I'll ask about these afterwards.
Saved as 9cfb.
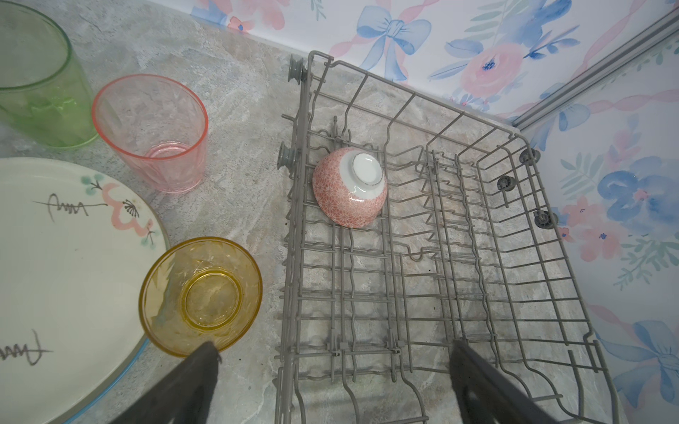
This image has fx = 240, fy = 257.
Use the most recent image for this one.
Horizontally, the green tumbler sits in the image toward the left.
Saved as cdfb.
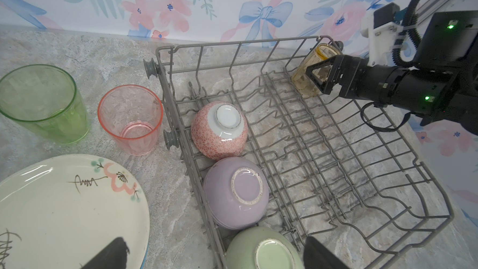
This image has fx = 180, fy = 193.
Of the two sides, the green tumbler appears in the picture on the left.
